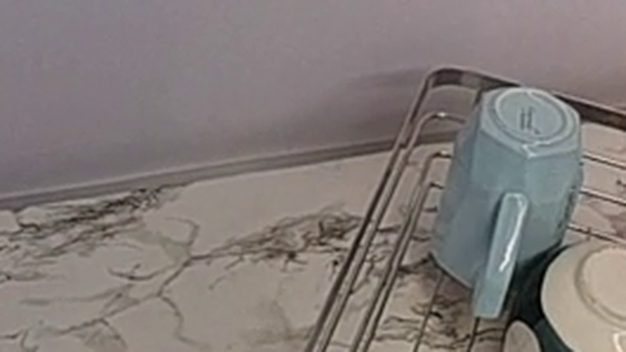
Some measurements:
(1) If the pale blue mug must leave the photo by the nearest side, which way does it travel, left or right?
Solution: right
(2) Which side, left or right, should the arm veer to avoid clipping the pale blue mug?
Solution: left
